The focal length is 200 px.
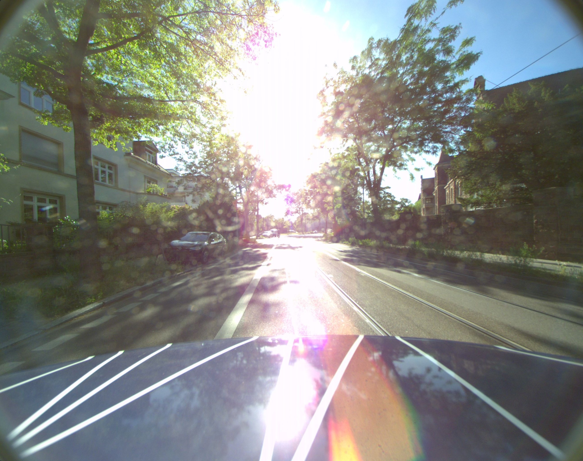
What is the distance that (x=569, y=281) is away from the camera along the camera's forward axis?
5.37 metres

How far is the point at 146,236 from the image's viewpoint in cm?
1288

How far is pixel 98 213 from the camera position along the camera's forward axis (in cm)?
1496

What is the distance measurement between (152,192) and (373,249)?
67.4 feet

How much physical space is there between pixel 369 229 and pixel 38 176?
2697cm

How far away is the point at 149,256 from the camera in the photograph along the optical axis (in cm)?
1243

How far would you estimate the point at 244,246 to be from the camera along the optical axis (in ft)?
68.4

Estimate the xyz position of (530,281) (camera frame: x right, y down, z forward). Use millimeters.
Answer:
(6780, 1372, 5842)

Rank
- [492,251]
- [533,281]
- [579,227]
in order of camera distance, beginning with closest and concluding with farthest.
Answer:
[533,281] → [579,227] → [492,251]

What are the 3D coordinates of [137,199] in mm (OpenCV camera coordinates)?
(-14048, -3016, 18508)

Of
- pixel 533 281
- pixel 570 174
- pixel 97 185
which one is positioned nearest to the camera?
pixel 533 281

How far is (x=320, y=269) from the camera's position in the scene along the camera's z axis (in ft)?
28.3

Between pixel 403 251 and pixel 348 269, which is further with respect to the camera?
pixel 403 251

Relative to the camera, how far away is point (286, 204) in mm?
72435

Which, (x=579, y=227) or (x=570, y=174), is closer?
(x=579, y=227)

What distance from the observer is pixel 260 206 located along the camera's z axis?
137 ft

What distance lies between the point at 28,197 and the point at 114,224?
16.5ft

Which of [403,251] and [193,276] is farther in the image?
[403,251]

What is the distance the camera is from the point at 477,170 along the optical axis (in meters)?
13.0

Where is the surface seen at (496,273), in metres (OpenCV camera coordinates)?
(6.73, 1.35, 6.76)

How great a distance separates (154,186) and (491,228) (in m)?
25.0

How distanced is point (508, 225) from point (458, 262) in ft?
11.9

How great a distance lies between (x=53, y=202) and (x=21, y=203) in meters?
2.18
